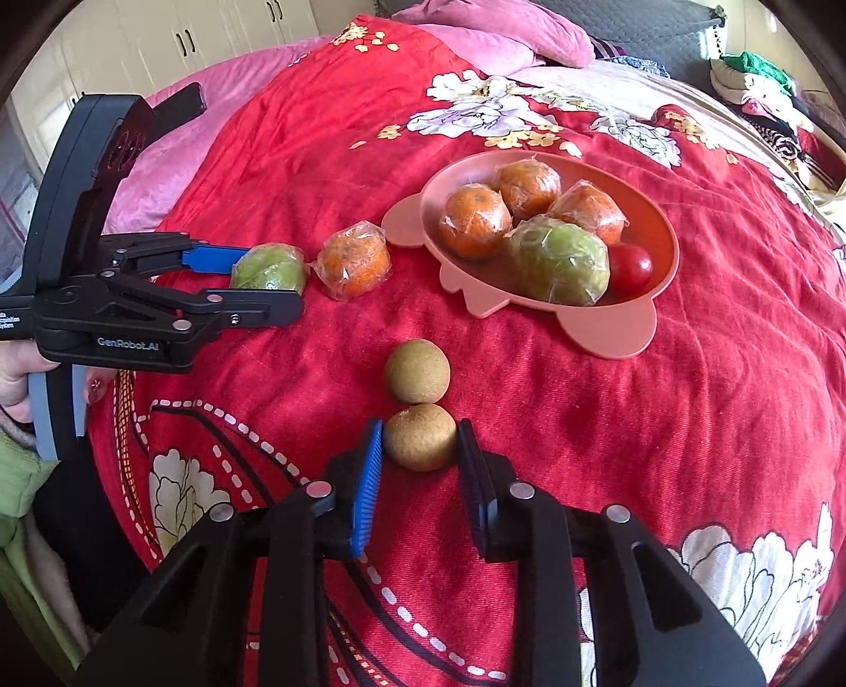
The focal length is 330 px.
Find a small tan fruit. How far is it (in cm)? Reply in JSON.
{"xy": [421, 433], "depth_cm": 10.9}
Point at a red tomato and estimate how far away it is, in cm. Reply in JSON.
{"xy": [630, 263], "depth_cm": 12.8}
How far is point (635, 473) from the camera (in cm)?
9.1
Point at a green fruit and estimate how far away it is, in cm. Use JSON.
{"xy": [559, 261], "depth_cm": 12.4}
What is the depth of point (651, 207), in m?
0.144
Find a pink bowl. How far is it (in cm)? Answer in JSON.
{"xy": [615, 330], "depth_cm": 11.6}
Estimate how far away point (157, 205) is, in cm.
29.7
